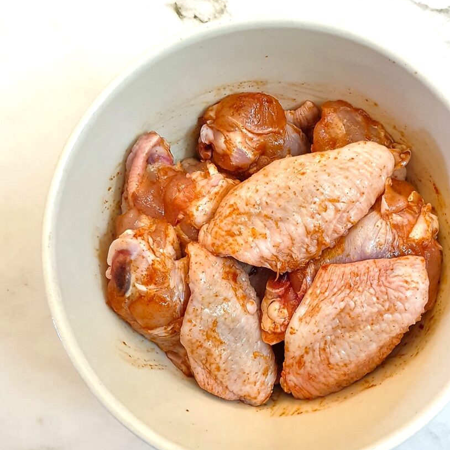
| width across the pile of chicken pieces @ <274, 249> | 0.176 metres |
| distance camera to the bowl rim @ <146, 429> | 0.373 metres |
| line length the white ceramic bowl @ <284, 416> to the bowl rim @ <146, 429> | 0.081 metres |
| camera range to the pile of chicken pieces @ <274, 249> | 0.416 metres |
